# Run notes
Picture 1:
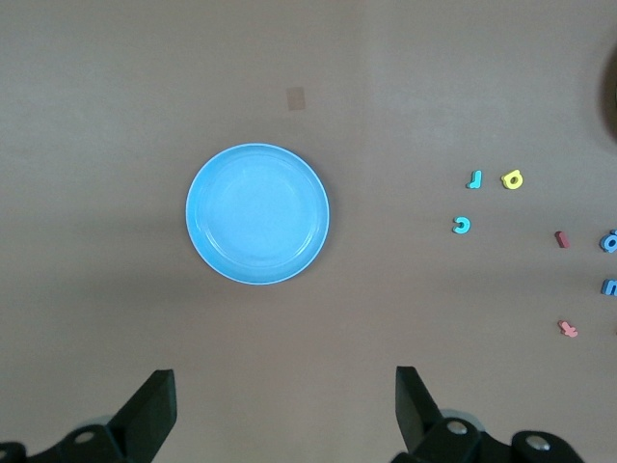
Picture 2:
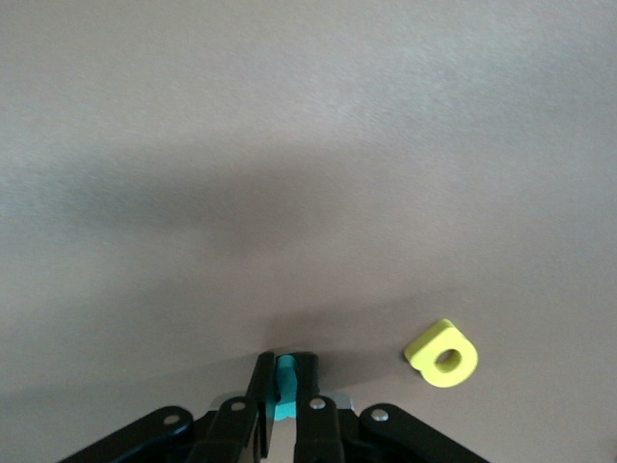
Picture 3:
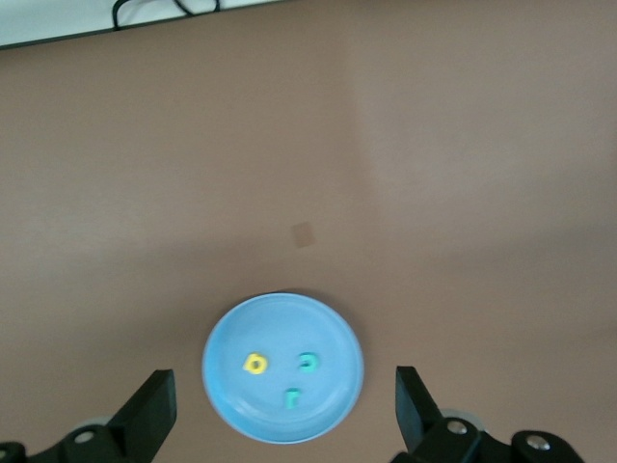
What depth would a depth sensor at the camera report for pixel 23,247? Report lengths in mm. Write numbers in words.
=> four hundred eighty millimetres
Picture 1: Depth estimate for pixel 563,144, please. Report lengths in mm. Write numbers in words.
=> five hundred thirty-eight millimetres
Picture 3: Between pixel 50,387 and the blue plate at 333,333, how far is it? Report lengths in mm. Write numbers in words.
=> three hundred eighty-six millimetres
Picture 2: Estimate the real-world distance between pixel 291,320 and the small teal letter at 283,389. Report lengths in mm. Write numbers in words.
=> twenty-seven millimetres
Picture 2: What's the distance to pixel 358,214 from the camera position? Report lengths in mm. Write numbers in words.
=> one hundred forty-six millimetres
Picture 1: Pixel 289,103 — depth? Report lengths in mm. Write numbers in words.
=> five hundred fourteen millimetres
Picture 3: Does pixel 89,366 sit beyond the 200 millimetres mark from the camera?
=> yes
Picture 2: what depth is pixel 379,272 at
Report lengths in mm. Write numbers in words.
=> one hundred fifty-two millimetres
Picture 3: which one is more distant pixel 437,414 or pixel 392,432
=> pixel 392,432
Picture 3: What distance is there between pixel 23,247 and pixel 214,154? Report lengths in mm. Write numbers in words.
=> two hundred seventy-eight millimetres
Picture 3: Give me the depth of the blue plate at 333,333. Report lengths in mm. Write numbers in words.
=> four hundred seventy-seven millimetres
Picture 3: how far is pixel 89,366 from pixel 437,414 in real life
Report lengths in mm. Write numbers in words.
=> five hundred twenty millimetres
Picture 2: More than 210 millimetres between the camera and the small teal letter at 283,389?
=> no
